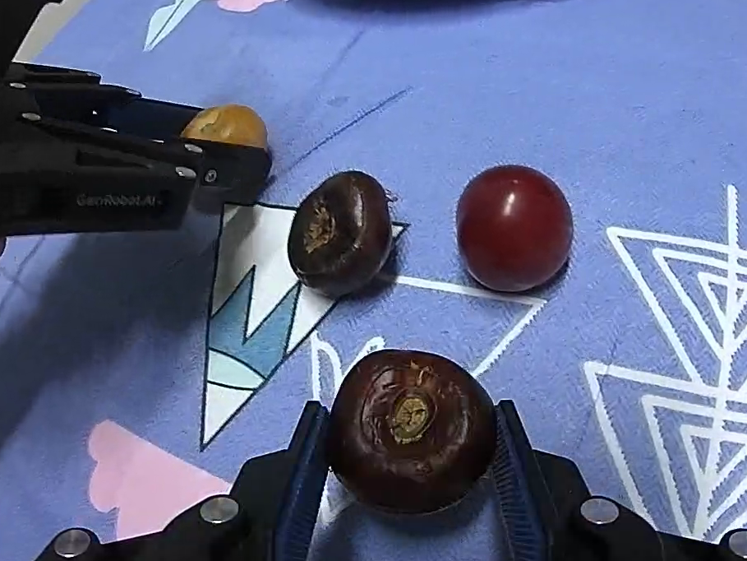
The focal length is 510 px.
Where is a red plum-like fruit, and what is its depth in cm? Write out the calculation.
Location: (514, 227)
Edge pixels: (514, 165), (514, 293)
Size in the image = 293 − 165 = 128 px
Physical size ≈ 4.0 cm
Depth = focal length × physical size / size in the image = 510 × 4.0 / 128 = 15.9 cm
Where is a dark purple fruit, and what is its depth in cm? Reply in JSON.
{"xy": [411, 431], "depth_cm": 10.9}
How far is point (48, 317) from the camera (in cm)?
21.8
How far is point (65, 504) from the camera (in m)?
0.165
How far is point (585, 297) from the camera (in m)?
0.163
